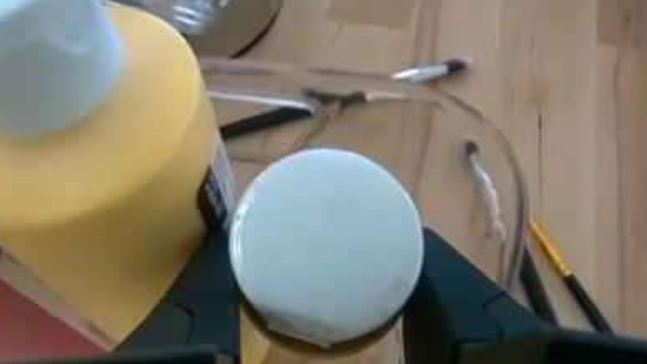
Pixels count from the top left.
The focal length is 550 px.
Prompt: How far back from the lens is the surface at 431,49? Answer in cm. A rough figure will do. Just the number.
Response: 28

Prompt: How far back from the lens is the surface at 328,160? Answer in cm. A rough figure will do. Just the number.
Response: 8

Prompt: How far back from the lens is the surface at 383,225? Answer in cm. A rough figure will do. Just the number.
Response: 8

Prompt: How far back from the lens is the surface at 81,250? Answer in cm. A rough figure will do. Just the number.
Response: 8

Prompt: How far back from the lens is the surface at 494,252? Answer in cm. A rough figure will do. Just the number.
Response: 22

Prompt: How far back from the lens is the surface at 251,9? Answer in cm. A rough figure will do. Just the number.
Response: 27

